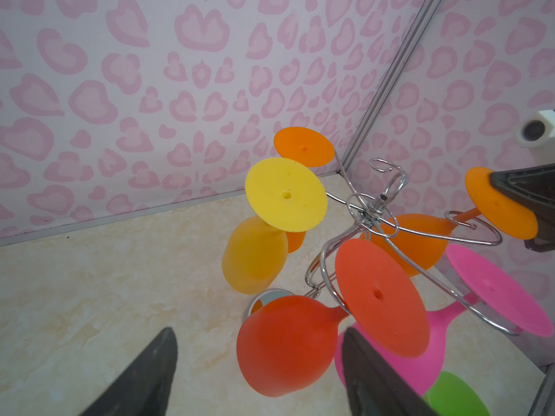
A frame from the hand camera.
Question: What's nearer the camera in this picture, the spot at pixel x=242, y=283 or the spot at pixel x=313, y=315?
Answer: The spot at pixel x=313, y=315 is closer to the camera.

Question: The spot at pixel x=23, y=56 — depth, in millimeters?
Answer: 303 millimeters from the camera.

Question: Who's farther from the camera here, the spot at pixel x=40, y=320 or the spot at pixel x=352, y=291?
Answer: The spot at pixel x=40, y=320, I'd say.

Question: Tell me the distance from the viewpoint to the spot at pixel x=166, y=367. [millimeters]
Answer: The depth is 81 millimeters.

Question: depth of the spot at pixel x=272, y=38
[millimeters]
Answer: About 495 millimeters.

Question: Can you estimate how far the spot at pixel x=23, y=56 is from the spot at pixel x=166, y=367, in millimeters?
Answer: Around 472 millimeters.

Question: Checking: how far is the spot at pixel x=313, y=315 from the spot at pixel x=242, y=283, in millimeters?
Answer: They're about 120 millimeters apart.

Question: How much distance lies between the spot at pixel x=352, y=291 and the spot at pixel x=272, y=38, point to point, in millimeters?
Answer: Looks like 520 millimeters.

